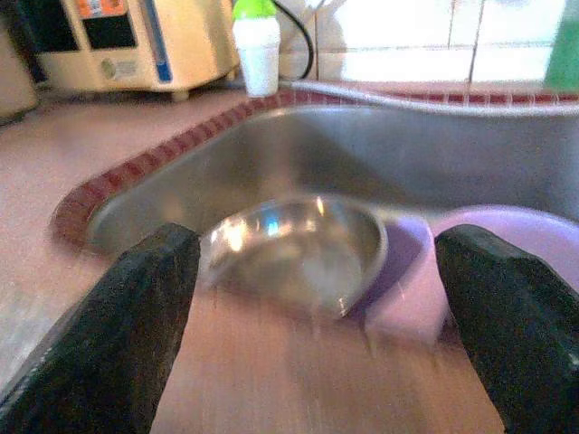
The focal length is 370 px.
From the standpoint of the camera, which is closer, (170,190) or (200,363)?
(200,363)

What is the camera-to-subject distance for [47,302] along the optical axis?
0.142 meters

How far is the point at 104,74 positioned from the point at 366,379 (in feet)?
1.464

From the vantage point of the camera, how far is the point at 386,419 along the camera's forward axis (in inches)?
3.63

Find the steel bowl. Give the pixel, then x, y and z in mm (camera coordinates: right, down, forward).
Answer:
(294, 249), at (4, 36, 359)

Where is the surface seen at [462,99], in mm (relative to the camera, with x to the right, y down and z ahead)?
(179, -117, 374)

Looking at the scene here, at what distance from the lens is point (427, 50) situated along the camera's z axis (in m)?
0.429

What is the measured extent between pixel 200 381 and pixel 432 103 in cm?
35.6

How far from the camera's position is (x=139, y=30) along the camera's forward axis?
0.375 m

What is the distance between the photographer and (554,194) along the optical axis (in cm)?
35.9

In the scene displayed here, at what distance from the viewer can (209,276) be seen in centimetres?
34.1

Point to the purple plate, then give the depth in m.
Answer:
(534, 231), 0.334 m

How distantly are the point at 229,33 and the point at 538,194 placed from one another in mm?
406

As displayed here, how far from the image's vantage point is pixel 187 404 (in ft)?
0.328

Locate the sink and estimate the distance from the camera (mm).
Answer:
(363, 149), 421 mm

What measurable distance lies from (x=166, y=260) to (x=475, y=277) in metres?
0.069

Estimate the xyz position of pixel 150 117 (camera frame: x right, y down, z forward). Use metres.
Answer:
(-0.146, -0.099, 0.376)

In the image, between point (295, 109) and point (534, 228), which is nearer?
point (534, 228)

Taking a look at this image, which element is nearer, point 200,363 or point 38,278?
point 200,363

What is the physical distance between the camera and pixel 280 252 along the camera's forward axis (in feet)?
1.178
